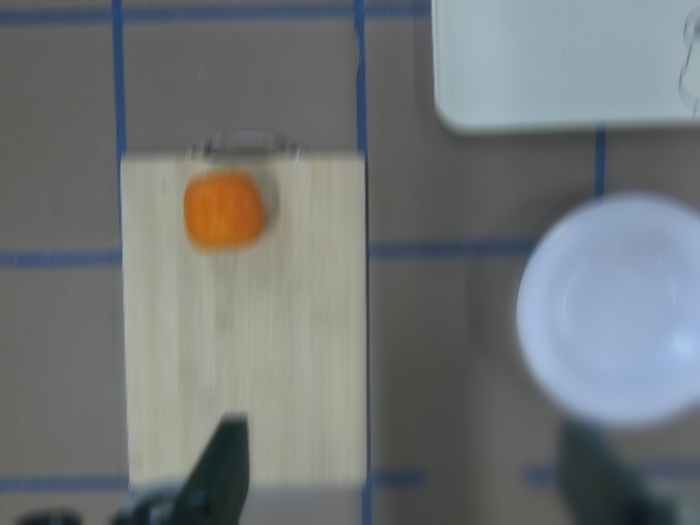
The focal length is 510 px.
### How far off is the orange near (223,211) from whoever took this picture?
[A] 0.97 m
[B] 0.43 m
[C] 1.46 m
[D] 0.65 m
B

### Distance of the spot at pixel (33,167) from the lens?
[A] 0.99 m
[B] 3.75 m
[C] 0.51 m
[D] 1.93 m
C

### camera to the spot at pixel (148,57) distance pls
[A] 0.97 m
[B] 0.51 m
B

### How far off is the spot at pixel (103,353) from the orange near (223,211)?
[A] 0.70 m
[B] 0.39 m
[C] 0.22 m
C

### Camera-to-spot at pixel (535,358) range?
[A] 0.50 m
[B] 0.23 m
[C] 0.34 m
A

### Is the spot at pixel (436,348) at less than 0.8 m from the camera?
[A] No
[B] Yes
B

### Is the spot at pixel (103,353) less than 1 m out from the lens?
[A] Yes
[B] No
A

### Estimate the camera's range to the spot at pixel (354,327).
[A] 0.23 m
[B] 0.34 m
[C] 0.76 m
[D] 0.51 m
D

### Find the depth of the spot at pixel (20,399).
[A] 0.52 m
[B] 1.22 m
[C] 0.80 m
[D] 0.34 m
A

